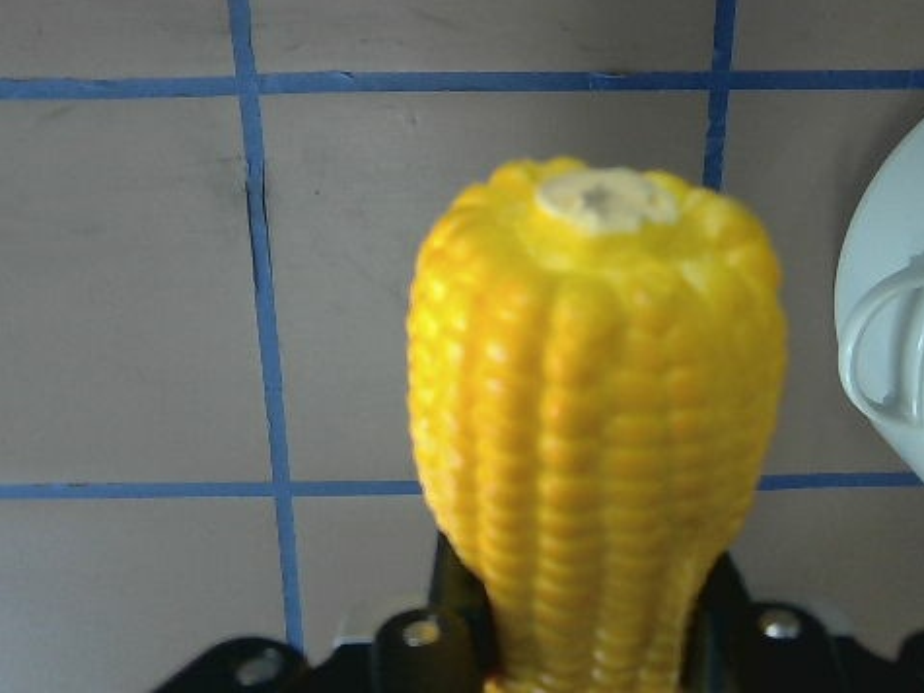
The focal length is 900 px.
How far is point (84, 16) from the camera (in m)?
0.443
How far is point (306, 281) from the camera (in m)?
0.489
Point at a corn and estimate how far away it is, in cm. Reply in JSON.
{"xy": [598, 324], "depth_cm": 10.1}
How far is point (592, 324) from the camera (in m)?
0.101
